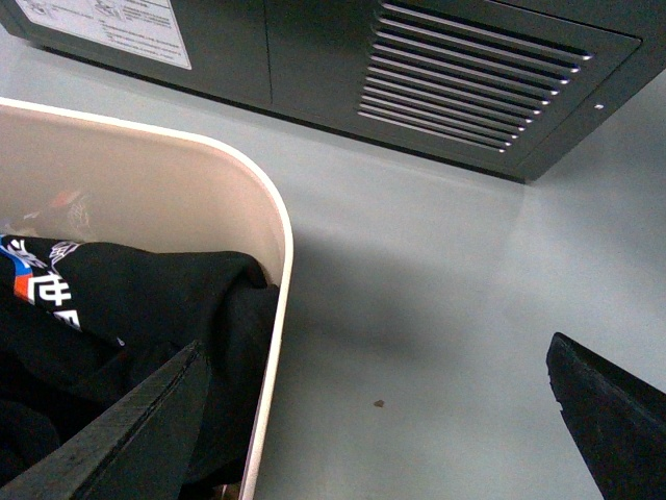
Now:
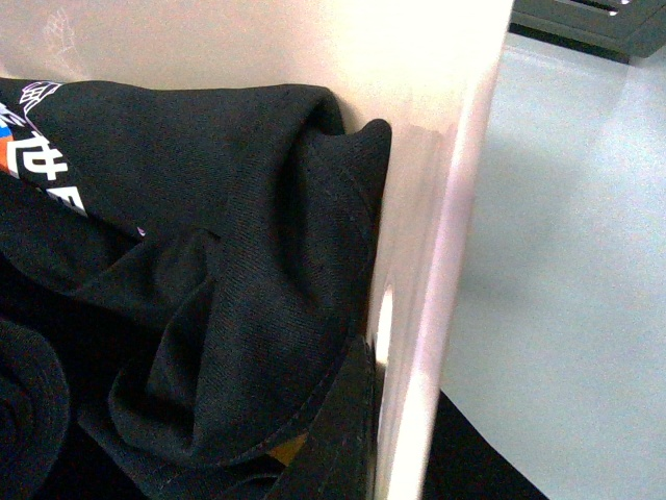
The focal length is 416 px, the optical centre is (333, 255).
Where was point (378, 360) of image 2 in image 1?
moved
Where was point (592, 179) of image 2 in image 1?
[506, 277]
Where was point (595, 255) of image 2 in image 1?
[516, 343]
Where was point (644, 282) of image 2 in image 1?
hidden
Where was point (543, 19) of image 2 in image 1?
[451, 152]
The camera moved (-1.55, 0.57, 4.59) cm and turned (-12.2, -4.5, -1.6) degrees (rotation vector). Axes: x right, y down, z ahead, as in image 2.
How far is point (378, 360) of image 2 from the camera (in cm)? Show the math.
Match in image 1: it moved, so can't triangulate
Estimated depth ≈ 8.7 cm
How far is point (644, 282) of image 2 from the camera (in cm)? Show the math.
Match in image 1: hidden, so can't triangulate
Estimated depth ≈ 34.6 cm
